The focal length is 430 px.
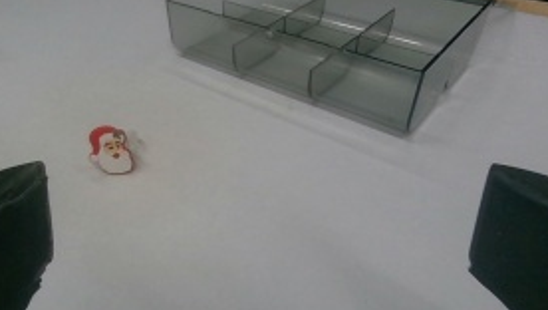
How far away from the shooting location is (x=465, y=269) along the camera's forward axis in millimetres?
188

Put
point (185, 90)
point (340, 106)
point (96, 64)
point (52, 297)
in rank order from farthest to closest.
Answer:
point (96, 64) > point (185, 90) > point (340, 106) > point (52, 297)

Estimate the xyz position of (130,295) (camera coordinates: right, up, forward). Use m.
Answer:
(-0.058, -0.056, 0.167)

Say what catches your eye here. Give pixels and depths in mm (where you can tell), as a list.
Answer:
- Santa charm (114, 152): 213 mm
- compartment box (332, 40)

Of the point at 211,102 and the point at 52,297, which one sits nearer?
the point at 52,297

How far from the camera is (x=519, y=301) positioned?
88mm

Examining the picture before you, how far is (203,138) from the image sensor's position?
9.83 inches

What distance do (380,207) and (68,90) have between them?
0.718 feet

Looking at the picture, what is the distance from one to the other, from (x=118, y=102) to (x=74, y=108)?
0.094 feet

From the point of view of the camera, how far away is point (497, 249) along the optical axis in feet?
0.301

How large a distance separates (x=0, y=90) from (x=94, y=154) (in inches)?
5.16

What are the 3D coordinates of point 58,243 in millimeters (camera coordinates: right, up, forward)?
(-98, -40, 185)

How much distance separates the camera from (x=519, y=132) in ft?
0.867

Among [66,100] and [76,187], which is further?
[66,100]

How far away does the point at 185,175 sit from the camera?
0.734 feet

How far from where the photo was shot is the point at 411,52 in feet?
1.084

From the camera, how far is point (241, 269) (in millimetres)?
181

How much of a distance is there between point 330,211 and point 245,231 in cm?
4.2
